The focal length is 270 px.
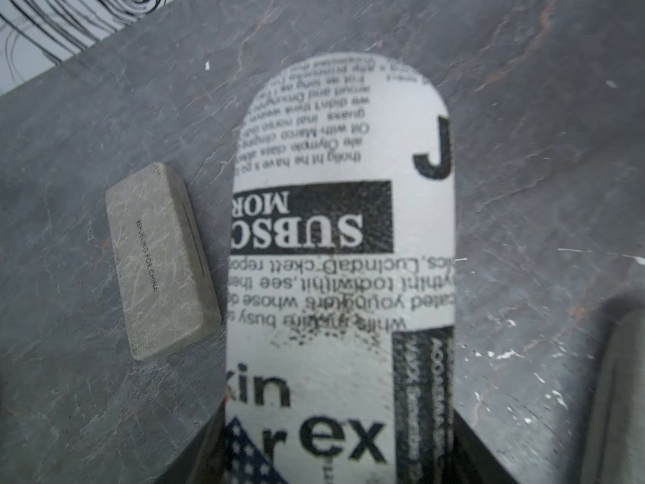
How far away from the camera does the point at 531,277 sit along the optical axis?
20.4 centimetres

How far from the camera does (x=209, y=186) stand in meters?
0.292

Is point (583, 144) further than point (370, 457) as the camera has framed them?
Yes

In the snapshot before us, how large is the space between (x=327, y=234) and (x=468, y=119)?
25.5 centimetres

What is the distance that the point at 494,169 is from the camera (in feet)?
0.762

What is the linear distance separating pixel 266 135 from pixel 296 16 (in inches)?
13.55

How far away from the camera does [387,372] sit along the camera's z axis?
0.060 metres

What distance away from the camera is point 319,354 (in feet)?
0.206

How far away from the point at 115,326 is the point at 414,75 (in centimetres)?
32.4

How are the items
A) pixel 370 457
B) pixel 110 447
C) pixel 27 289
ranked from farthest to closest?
pixel 27 289
pixel 110 447
pixel 370 457

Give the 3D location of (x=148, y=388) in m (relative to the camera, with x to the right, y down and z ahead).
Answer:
(-0.154, 0.123, 0.249)

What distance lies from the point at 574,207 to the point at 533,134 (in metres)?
0.069

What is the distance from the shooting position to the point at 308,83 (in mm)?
70

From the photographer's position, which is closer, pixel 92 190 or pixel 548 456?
pixel 548 456

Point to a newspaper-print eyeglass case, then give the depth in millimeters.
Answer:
[342,251], 62 millimeters

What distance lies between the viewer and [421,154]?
0.064 meters

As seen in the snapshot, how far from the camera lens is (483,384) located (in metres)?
0.194

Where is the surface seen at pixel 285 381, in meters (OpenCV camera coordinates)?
(-0.009, 0.031, 0.065)
